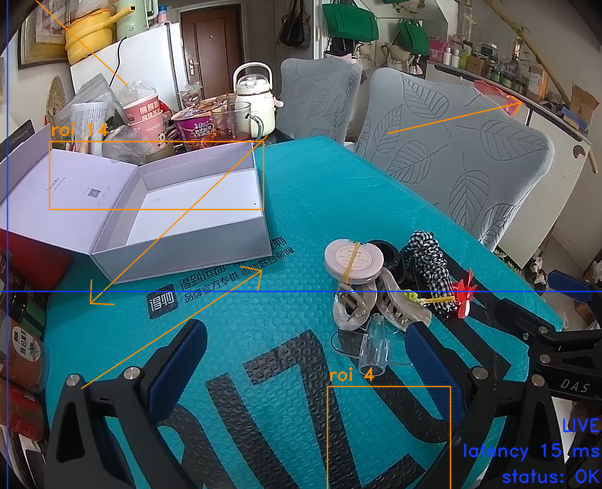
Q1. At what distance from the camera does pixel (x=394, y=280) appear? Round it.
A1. 21 centimeters

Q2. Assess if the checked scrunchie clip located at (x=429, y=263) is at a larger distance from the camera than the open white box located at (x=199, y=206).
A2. No

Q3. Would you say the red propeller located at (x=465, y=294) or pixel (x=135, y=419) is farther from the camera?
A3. The red propeller located at (x=465, y=294)

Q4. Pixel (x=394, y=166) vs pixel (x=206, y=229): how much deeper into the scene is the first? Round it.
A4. 27 centimeters

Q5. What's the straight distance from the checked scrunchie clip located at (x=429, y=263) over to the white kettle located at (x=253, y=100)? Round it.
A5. 51 centimeters

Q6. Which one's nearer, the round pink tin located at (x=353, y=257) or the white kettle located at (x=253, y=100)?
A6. The round pink tin

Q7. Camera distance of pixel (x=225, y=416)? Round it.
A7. 15 centimeters

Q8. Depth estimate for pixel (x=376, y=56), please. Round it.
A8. 165 centimeters

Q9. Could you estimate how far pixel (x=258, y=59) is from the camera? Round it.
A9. 266 centimeters

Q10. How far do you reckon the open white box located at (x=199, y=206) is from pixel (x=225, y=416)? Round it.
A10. 29 centimeters

